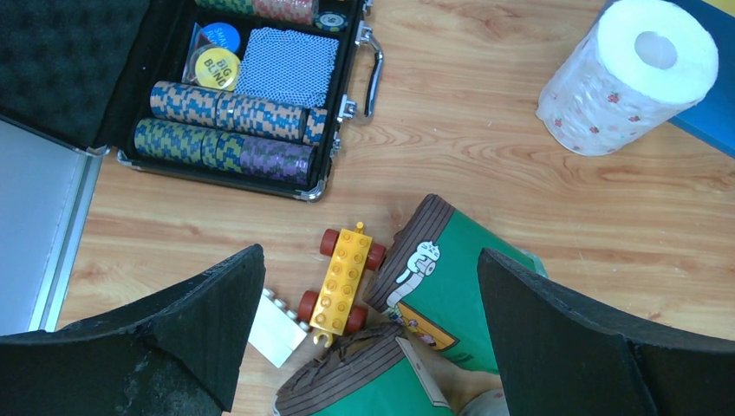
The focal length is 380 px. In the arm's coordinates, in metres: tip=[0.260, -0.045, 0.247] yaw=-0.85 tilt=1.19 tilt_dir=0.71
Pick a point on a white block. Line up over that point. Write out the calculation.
White block: pixel (277, 328)
Going straight down, the gripper lands at: (366, 292)
Offset right in the picture ~ -0.080 m
Offset up in the picture ~ -0.030 m
Picture right, in the arm's axes = (cos(yaw), sin(yaw)) = (cos(-0.85), sin(-0.85)) = (0.660, -0.751)
Picture up, in the arm's axes = (-sin(yaw), cos(yaw)) = (0.751, 0.660)
Move = offset right * picture right + offset up * picture up = -0.080 * (0.660, -0.751) + (-0.030) * (0.751, 0.660) = (-0.075, 0.040) m
Target = tip + move = (0.260, -0.045) + (-0.075, 0.040) = (0.185, -0.005) m
Length of the move = sqrt((-0.075)**2 + 0.040**2) = 0.085 m
Lined up to begin with (within 0.02 m)? 0.085 >= 0.02, so no
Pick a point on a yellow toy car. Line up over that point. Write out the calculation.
Yellow toy car: pixel (344, 277)
Going straight down, the gripper lands at: (366, 292)
Offset right in the picture ~ -0.021 m
Offset up in the picture ~ 0.017 m
Picture right, in the arm's axes = (cos(yaw), sin(yaw)) = (cos(-0.85), sin(-0.85)) = (0.660, -0.751)
Picture up, in the arm's axes = (-sin(yaw), cos(yaw)) = (0.751, 0.660)
Move = offset right * picture right + offset up * picture up = -0.021 * (0.660, -0.751) + 0.017 * (0.751, 0.660) = (-0.001, 0.027) m
Target = tip + move = (0.260, -0.045) + (-0.001, 0.027) = (0.259, -0.018) m
Length of the move = sqrt((-0.001)**2 + 0.027**2) = 0.027 m
Lined up to begin with (within 0.02 m)? 0.027 >= 0.02, so no
